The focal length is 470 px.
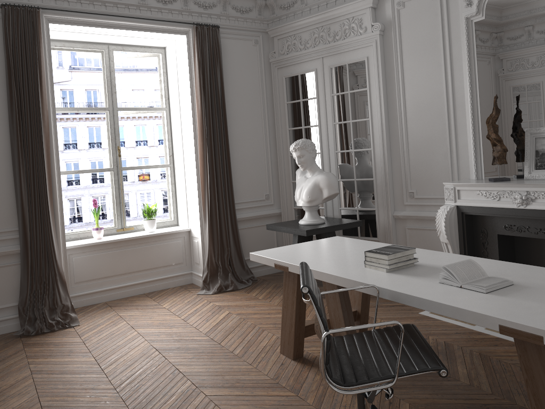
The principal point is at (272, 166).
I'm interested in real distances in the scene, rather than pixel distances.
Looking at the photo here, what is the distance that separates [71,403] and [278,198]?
3.64m

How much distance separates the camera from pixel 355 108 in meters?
5.31

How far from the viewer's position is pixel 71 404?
9.84 feet

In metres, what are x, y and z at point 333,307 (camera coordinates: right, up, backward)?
(0.45, -1.04, -3.48)

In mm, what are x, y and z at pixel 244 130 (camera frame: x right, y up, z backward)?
(-353, 456, -5949)

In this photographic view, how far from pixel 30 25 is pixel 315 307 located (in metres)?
4.15

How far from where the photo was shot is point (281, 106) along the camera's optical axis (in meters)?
6.03

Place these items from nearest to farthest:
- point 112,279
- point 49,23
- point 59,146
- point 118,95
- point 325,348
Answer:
point 325,348
point 49,23
point 112,279
point 59,146
point 118,95

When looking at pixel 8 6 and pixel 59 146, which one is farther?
pixel 59 146

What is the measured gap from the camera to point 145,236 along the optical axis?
5533 millimetres

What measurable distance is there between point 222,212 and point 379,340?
345 centimetres

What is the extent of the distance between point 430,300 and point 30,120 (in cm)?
406

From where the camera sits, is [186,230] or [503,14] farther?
[186,230]

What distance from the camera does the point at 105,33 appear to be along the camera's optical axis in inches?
211

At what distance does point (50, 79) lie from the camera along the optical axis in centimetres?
475

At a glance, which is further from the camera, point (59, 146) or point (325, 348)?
point (59, 146)

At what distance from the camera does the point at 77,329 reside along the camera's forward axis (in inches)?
174

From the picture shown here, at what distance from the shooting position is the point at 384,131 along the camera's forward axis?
5.05 meters

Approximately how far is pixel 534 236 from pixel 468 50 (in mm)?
1779

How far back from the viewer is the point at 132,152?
8669 millimetres

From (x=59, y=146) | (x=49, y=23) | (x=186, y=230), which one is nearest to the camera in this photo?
(x=49, y=23)

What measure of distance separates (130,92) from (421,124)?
5720 millimetres

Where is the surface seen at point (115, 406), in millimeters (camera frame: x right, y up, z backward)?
(-979, -1496, -2938)
